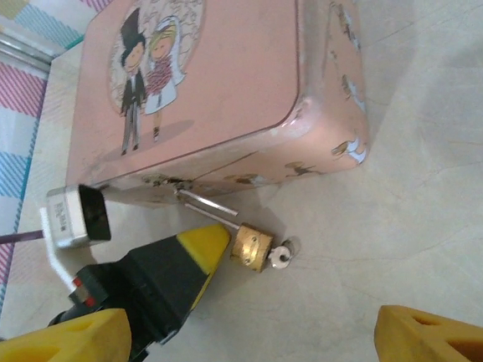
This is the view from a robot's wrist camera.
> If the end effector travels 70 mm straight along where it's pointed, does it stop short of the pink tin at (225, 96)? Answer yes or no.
yes
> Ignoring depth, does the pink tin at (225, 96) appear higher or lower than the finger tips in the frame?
In the frame, the pink tin at (225, 96) appears higher than the finger tips.
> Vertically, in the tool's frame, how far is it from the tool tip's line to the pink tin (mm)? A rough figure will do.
I'd say 45 mm up.
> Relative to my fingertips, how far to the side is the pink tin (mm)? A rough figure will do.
From here, 13 mm left.
